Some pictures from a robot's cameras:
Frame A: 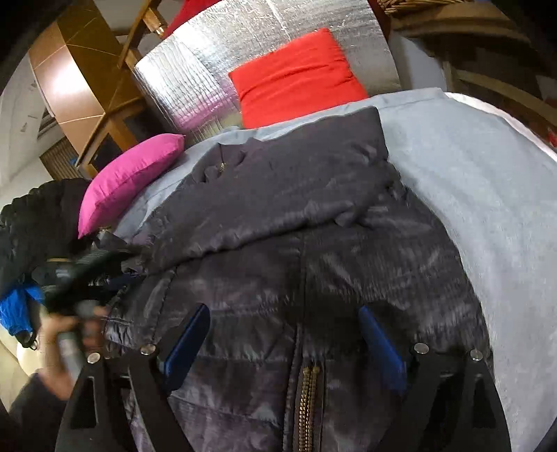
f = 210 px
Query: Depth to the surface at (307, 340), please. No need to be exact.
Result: ~118 millimetres
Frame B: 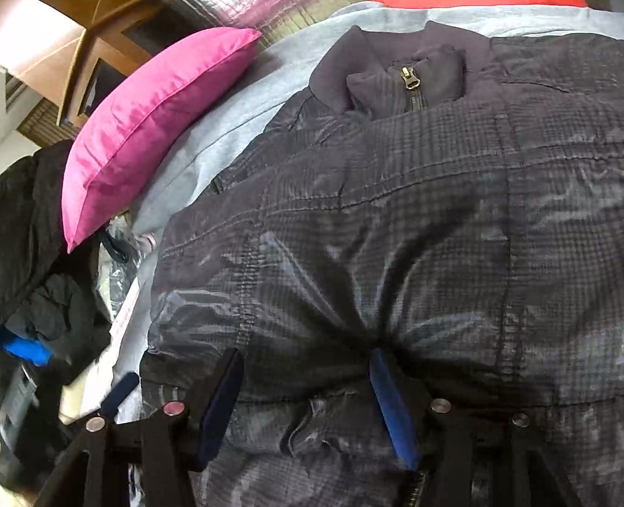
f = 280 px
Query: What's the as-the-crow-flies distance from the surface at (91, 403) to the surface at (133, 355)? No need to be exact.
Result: ~197 millimetres
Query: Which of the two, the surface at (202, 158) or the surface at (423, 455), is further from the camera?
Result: the surface at (202, 158)
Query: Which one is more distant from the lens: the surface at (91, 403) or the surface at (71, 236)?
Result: the surface at (91, 403)
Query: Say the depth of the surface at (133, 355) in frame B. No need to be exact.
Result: ~327 millimetres
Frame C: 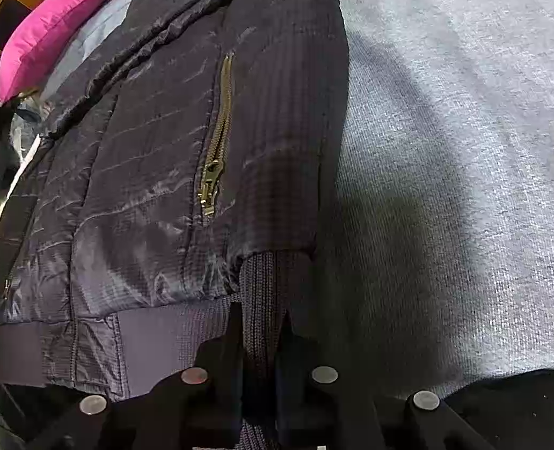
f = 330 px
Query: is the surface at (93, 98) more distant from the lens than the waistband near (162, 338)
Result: yes
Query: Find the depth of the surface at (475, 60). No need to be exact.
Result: ~137 millimetres
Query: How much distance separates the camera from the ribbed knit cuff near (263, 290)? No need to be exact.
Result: ~106 millimetres
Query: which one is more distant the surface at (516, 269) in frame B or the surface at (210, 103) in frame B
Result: the surface at (210, 103) in frame B
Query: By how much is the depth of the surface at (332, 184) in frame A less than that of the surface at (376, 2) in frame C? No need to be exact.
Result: 26 millimetres
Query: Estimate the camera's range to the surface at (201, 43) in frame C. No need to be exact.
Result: ~258 millimetres
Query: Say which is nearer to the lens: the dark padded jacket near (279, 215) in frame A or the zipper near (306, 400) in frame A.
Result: the zipper
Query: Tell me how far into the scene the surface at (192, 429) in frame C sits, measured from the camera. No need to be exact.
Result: ~66 millimetres
